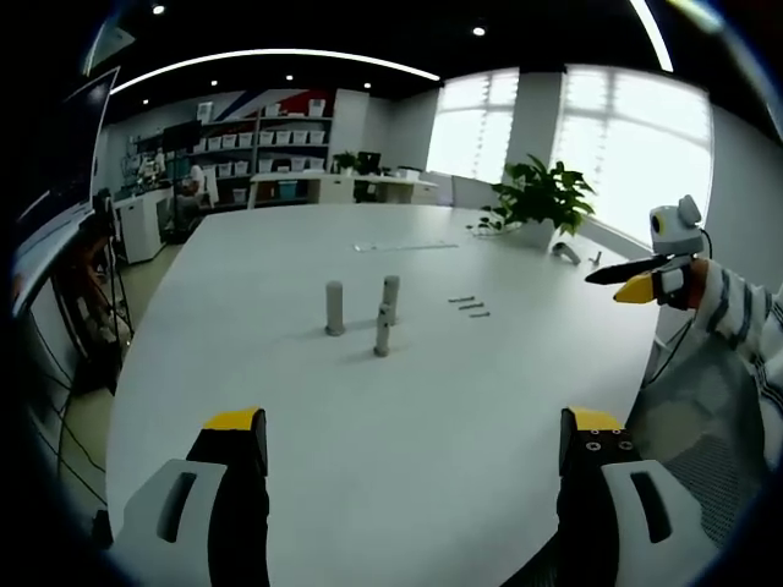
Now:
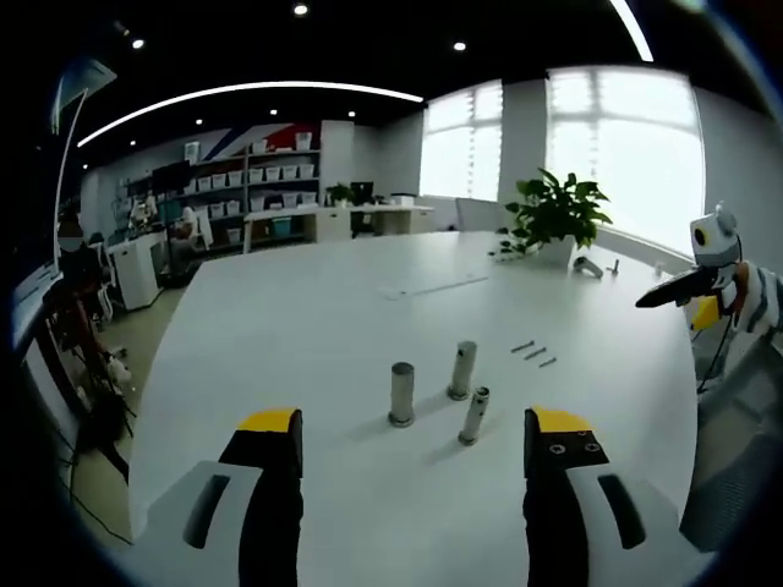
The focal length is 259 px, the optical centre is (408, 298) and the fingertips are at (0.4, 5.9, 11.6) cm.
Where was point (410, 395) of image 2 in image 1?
[341, 312]
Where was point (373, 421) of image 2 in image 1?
[314, 330]
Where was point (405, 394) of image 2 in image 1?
[338, 311]
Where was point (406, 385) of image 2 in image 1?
[338, 303]
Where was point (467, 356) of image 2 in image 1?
[392, 286]
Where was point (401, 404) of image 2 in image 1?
[335, 320]
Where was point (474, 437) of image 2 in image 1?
[384, 350]
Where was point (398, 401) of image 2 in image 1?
[332, 317]
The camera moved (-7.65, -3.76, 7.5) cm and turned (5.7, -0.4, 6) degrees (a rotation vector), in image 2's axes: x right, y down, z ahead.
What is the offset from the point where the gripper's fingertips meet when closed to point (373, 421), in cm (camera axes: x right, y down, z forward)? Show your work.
In image 1: (314, 330)
Lens distortion: too large to triangulate
Depth ≈ 23.1 cm
Right of the camera ≈ -3.4 cm
Down from the camera ≈ 12.0 cm
Offset = (right, down, depth) - fingertips = (-3.4, 12.0, 23.1) - (0.4, 5.9, 11.6) = (-3.8, 6.1, 11.5) cm
Would the fingertips close on that exact spot? no
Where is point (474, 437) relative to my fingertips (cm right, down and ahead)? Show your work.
In image 1: (384, 350)
Lens distortion: too large to triangulate
Depth ≈ 20.5 cm
Right of the camera ≈ 5.9 cm
Down from the camera ≈ 12.6 cm
Offset = (right, down, depth) - fingertips = (5.9, 12.6, 20.5) - (0.4, 5.9, 11.6) = (5.5, 6.7, 8.9) cm
Would the fingertips close on that exact spot? no
